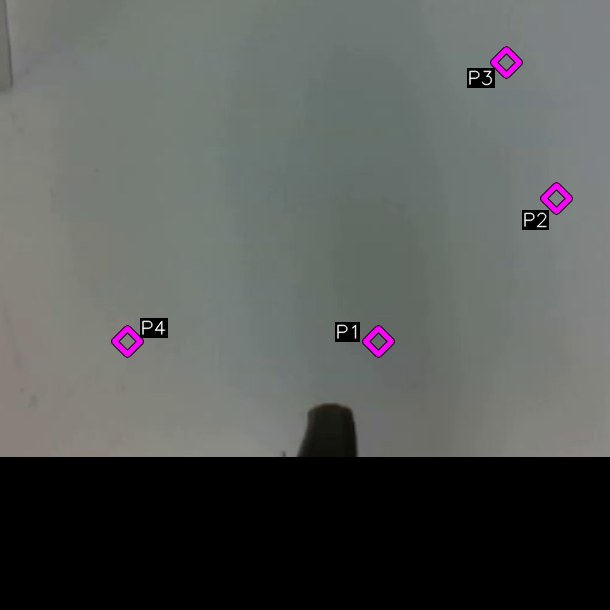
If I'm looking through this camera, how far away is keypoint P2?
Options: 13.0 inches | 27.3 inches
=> 13.0 inches
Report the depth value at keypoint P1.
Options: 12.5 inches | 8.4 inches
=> 12.5 inches
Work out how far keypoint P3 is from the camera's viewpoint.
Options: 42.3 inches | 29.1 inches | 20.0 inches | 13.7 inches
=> 13.7 inches
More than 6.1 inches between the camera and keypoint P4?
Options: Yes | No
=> Yes
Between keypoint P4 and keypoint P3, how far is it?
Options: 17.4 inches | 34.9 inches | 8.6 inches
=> 8.6 inches
